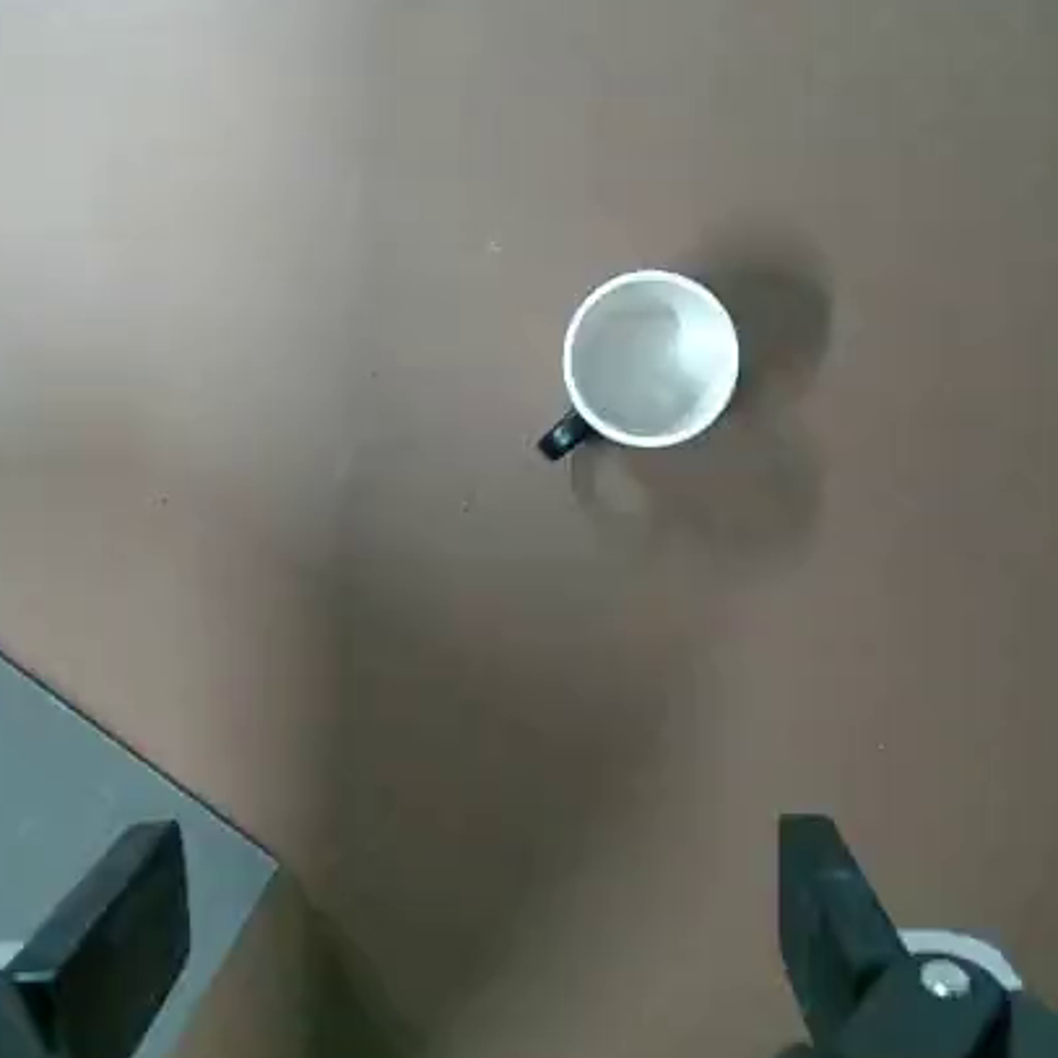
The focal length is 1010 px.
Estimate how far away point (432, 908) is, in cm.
63.7
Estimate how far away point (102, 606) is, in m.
0.632
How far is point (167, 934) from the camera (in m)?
0.136
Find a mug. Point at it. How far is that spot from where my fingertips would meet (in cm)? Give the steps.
Where the fingertips would meet: pixel (491, 827), depth ≈ 15.6 cm
Mug: pixel (651, 354), depth ≈ 61.9 cm
Ahead = object depth - fingertip depth = 61.9 - 15.6 = 46.3 cm
Right of the fingertips ≈ 7.3 cm
Down from the fingertips ≈ -12.8 cm
Total distance = √(ahead² + right² + down²) = √(46.3² + 7.3² + (-12.8)²) = 48.6 cm
